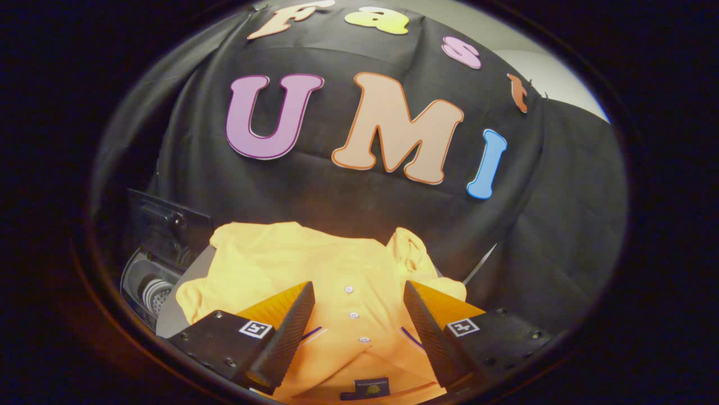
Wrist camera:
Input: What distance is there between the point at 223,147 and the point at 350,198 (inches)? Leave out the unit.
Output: 18.3
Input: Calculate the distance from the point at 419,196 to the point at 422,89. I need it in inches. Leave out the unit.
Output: 14.8
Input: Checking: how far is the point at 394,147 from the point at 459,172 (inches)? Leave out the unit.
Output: 9.6
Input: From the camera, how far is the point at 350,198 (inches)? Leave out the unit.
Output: 20.9
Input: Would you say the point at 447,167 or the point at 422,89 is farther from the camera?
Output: point at 447,167
